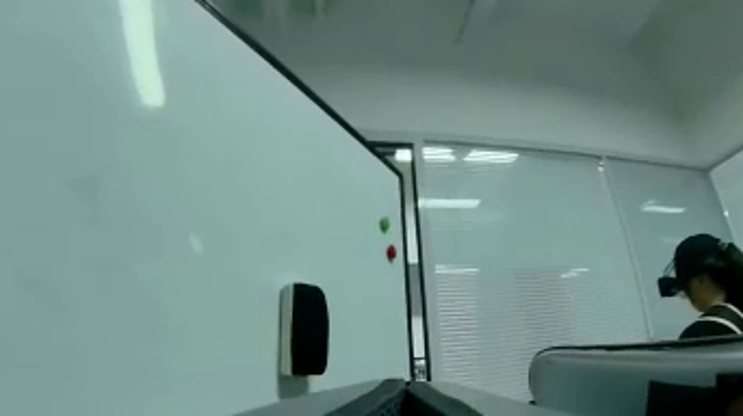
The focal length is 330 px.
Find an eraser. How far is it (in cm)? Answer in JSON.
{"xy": [304, 330], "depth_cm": 36.7}
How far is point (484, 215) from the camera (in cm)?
170.5
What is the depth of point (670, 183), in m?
2.02
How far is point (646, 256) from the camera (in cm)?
175.9
